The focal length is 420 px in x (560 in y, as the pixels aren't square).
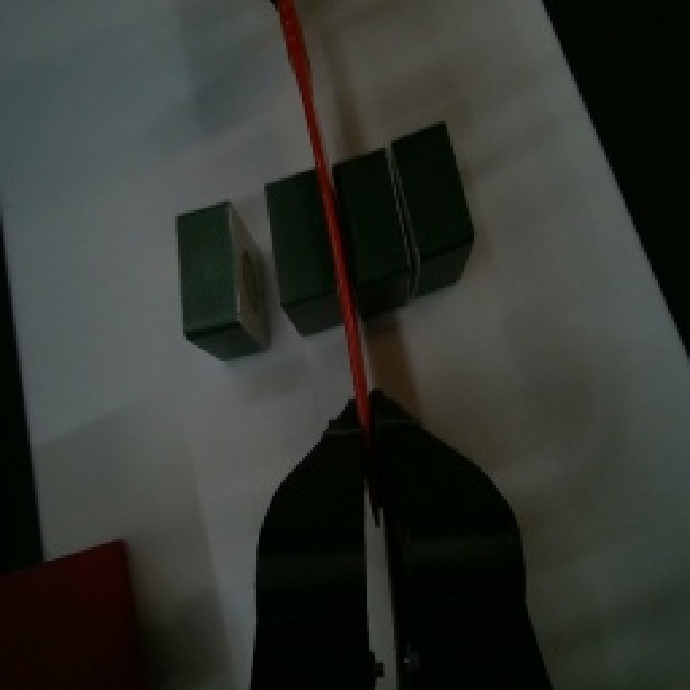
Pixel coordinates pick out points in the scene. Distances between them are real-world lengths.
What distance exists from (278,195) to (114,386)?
87mm

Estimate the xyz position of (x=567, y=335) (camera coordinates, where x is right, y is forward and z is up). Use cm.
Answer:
(7.8, 14.4, 0.4)

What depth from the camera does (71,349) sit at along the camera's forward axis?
0.534ft

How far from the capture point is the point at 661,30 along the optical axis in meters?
0.154

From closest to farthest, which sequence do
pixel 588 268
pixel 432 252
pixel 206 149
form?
pixel 432 252, pixel 588 268, pixel 206 149

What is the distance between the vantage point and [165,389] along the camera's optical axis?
0.515ft

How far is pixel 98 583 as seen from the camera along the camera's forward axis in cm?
13.8

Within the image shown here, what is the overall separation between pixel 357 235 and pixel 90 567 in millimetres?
120

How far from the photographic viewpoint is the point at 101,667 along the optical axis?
0.131m

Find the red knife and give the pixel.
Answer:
(338, 249)

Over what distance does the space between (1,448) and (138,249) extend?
7.9 centimetres

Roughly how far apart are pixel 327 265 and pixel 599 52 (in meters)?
0.124

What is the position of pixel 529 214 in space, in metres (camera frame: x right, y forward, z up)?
(0.067, 0.151, 0.038)

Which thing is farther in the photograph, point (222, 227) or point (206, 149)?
point (206, 149)

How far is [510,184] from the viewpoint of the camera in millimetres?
152

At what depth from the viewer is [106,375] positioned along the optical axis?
0.160 metres

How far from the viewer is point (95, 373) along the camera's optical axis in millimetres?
161

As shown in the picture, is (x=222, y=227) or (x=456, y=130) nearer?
(x=222, y=227)
